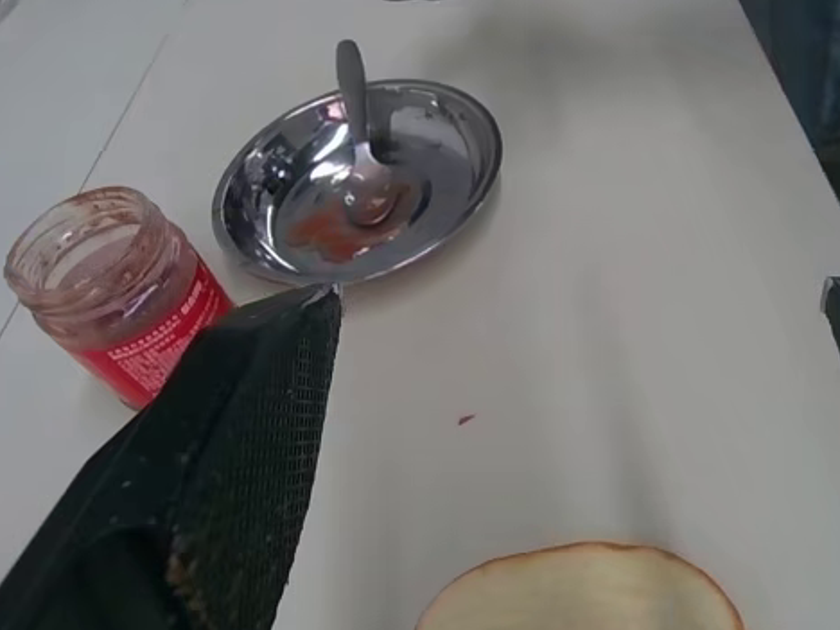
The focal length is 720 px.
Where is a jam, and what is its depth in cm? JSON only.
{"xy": [113, 300], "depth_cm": 24.1}
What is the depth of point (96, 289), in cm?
23.8
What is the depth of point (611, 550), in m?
0.220
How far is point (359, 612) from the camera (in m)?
0.225
